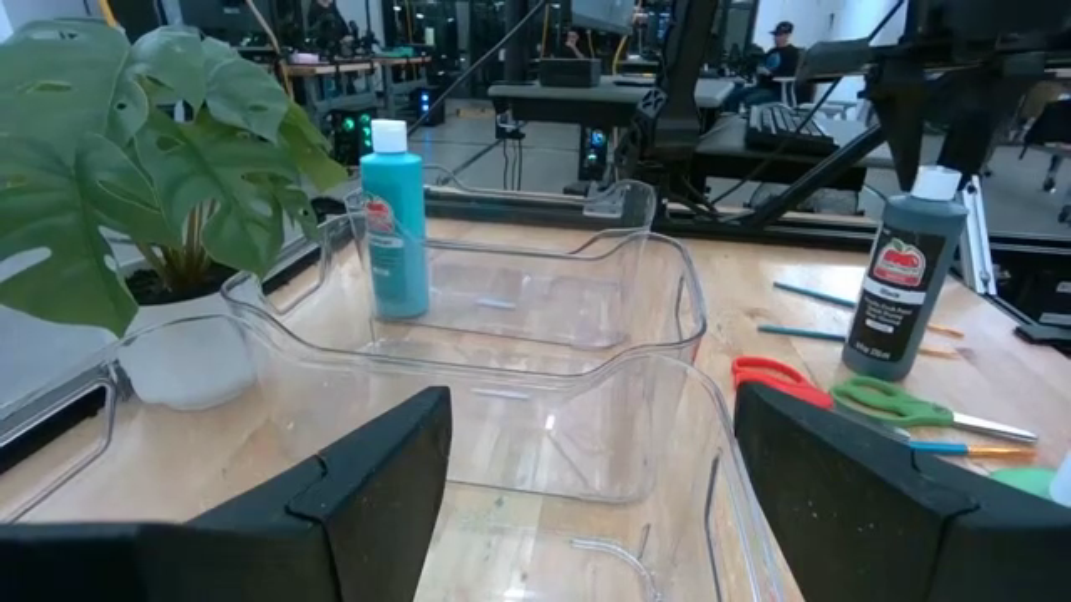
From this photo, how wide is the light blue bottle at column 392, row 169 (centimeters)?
4.5
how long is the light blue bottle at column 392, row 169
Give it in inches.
6.6
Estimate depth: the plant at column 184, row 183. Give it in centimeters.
25.4
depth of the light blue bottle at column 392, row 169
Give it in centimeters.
42.1
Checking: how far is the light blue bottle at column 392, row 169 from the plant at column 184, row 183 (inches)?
7.2
